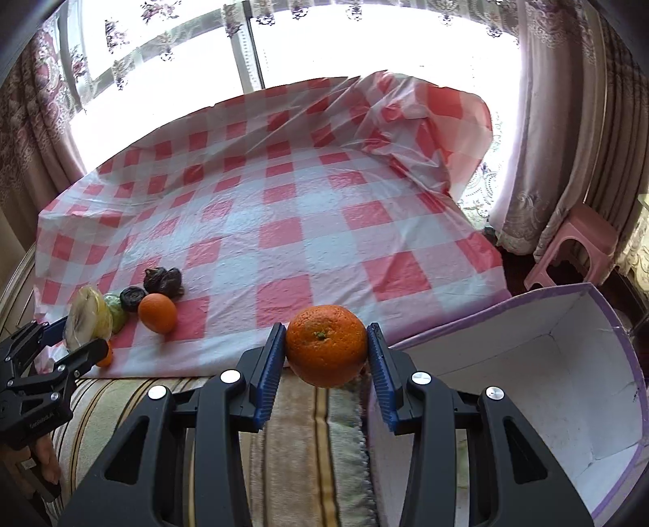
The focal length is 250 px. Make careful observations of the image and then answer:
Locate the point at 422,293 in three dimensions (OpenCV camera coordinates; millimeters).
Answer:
(90, 23, 221)

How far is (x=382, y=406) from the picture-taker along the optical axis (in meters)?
0.077

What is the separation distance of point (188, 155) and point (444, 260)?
2.131ft

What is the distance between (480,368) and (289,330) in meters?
0.274

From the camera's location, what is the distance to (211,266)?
29.4cm

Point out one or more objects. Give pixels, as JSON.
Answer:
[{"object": "box", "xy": [575, 365]}]

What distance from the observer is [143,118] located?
52.1 centimetres

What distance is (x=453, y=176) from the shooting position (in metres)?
0.347

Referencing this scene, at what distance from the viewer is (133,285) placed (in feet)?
0.975

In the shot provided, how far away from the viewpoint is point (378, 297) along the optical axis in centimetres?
22.6

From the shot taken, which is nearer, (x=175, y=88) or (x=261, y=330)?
(x=261, y=330)

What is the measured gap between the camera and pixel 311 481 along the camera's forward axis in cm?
12.3

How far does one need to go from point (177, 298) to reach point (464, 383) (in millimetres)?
364

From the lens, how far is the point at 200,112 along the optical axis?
0.519 m

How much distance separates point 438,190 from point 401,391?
311mm

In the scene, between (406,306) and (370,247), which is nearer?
(406,306)

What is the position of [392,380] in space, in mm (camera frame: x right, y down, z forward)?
(23, 38, 77)

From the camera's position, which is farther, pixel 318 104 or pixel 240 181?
pixel 318 104
